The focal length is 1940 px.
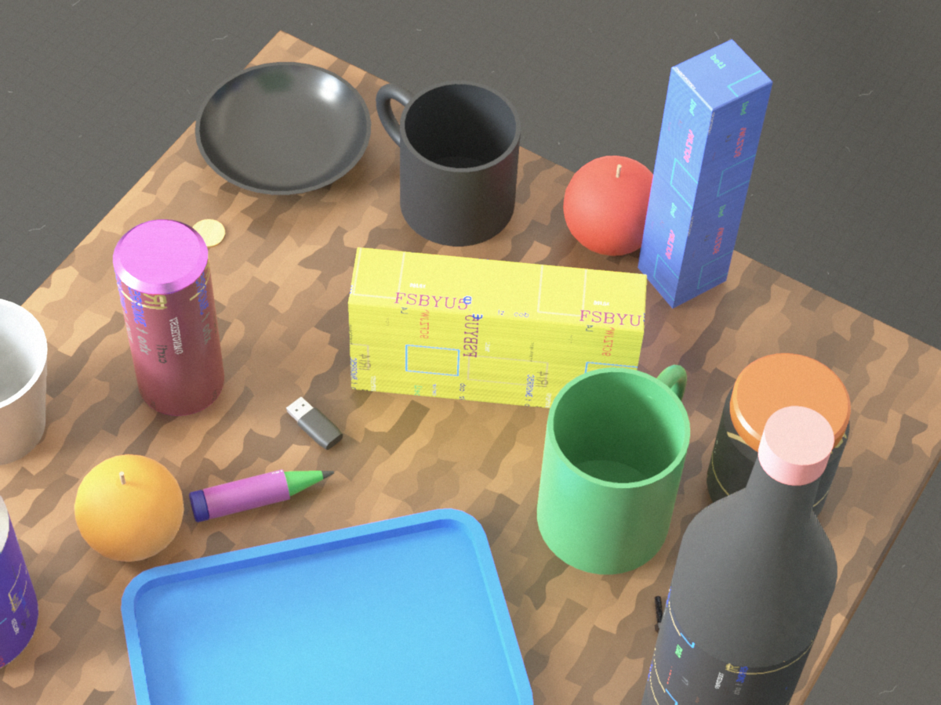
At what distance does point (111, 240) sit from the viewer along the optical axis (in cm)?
126.1

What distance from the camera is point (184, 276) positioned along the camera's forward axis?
108.0cm

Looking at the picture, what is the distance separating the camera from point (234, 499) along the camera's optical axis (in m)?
1.135

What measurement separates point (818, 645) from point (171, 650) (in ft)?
1.210

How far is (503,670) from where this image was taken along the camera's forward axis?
3.586 ft

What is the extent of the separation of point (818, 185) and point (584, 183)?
98.7 centimetres

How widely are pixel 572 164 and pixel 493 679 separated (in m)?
1.154

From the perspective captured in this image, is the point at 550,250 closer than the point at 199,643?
No

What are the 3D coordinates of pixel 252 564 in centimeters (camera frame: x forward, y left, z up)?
(112.3, 12.6, -12.3)

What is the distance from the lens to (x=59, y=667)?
1.089m

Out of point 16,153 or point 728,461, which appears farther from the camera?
point 16,153

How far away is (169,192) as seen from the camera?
128.5cm

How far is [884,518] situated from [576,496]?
0.210m

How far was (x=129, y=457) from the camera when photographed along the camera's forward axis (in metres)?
1.110

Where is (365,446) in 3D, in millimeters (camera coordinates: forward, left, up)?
(1178, 64, -57)

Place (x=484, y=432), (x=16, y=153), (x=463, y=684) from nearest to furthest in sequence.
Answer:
(x=463, y=684)
(x=484, y=432)
(x=16, y=153)

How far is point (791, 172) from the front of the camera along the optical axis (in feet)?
7.125

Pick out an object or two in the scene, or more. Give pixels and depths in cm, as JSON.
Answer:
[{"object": "bolt", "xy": [659, 612], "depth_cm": 111.4}, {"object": "plug", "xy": [315, 424], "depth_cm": 117.6}]
